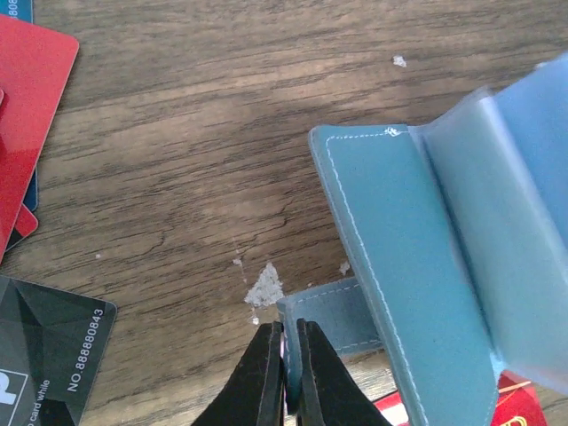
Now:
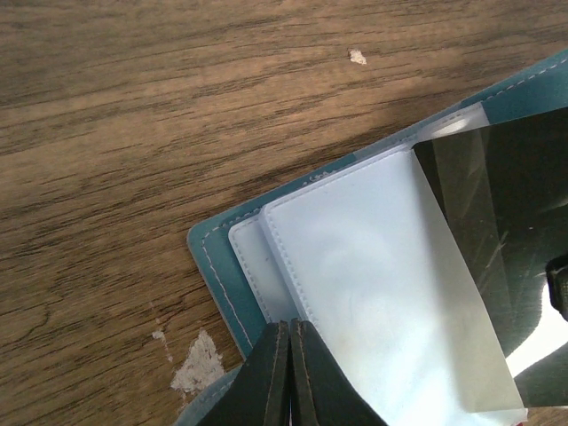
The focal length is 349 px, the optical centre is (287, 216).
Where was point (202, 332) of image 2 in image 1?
[269, 263]
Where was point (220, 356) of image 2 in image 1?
[281, 283]
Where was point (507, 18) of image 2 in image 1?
[534, 29]
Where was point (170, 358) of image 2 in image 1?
[245, 280]
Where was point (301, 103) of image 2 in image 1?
[352, 96]
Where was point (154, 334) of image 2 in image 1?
[234, 260]
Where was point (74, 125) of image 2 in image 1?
[186, 106]
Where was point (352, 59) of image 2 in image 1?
[395, 63]
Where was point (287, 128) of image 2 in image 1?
[340, 114]
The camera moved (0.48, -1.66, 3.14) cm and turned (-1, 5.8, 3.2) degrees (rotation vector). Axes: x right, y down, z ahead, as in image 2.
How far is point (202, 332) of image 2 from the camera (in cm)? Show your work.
Same point in image 1: (269, 263)
Lens distortion: small
Corrected for the turn = (269, 263) rotated by (1, -5.8, -3.2) degrees = (236, 259)
Shift in y = 259 − 332 = -73 px
Pixels from centre = 259 − 216 = 43 px
Depth = (focal length × move down − pixels from centre × move ahead) ÷ shift = (349 × (-1.66) − 43 × 3.14) ÷ (-73) = (-579.34 − 135.02) ÷ (-73) = -714.36 ÷ (-73) = 9.8 cm
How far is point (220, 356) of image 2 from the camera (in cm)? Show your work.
Same point in image 1: (281, 283)
Lens distortion: small
Corrected for the turn = (281, 283) rotated by (1, -5.8, -3.2) degrees = (249, 278)
Shift in y = 278 − 356 = -78 px
Pixels from centre = 278 − 216 = 62 px
Depth = (focal length × move down − pixels from centre × move ahead) ÷ shift = (349 × (-1.66) − 62 × 3.14) ÷ (-78) = (-579.34 − 194.68) ÷ (-78) = -774.02 ÷ (-78) = 9.9 cm
